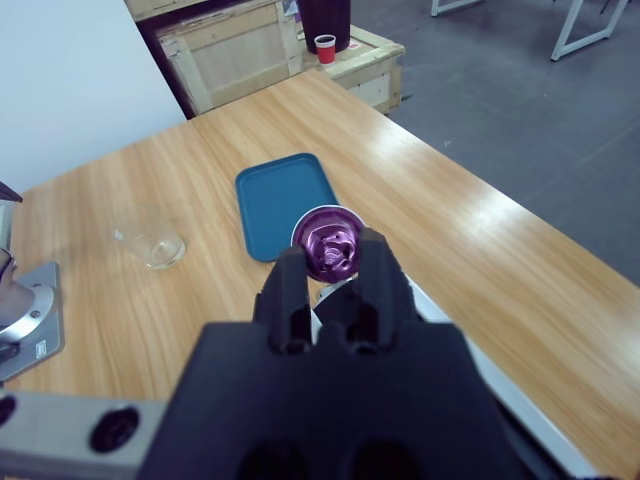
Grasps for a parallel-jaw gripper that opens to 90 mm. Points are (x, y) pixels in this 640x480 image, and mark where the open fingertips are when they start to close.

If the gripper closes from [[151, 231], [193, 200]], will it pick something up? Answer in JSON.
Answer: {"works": false, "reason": "finger_hits_object"}

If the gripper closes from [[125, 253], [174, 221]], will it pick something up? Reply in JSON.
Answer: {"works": true}

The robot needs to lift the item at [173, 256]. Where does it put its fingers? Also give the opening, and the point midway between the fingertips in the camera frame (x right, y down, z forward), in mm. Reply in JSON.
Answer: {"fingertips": [[123, 252], [172, 217]], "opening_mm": 90, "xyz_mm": [-291, -33, 478]}

